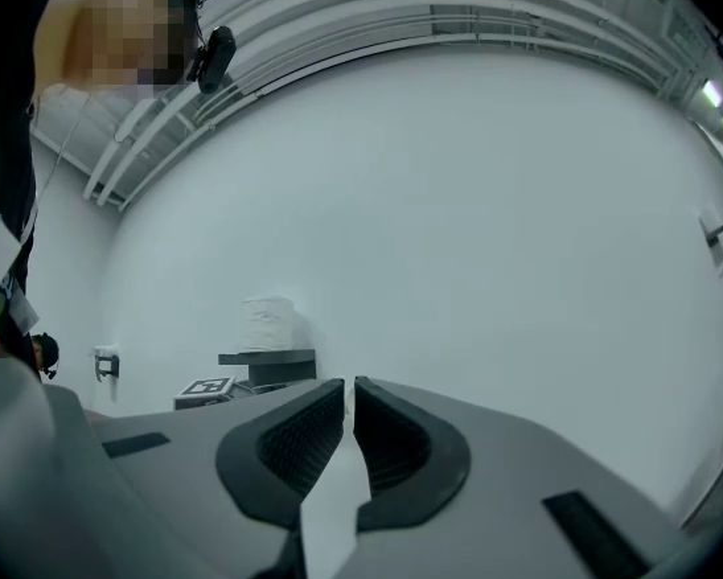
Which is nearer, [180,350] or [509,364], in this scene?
[509,364]

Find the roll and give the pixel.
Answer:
[270, 325]

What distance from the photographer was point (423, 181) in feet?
1.43

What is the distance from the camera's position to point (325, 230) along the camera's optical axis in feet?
1.50

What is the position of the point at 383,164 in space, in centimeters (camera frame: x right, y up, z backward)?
(6.5, 33.5, -48.0)

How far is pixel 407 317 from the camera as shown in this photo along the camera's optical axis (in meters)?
0.36

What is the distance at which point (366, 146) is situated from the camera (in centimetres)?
51.8

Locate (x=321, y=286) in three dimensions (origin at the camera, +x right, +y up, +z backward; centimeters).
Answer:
(-8.4, 0.7, -41.7)

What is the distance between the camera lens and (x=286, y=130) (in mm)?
671

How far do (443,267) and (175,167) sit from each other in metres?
1.92

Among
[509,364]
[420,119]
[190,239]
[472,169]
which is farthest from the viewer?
[190,239]

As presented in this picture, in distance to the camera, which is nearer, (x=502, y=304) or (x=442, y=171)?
(x=502, y=304)

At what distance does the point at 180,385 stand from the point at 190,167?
1.27m

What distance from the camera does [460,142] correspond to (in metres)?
0.45

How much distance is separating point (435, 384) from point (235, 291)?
1.667 feet

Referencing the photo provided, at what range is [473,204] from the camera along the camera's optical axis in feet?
1.29

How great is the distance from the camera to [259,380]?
37.7cm

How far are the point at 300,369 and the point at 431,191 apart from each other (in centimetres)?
48.3

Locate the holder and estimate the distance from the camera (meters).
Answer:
(270,361), 0.293 meters
